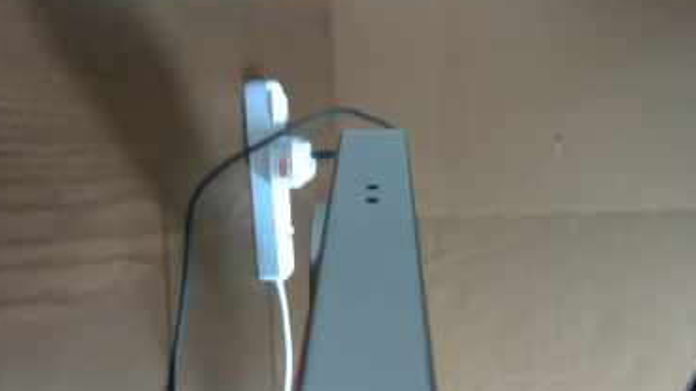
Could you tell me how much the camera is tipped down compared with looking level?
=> 11 deg
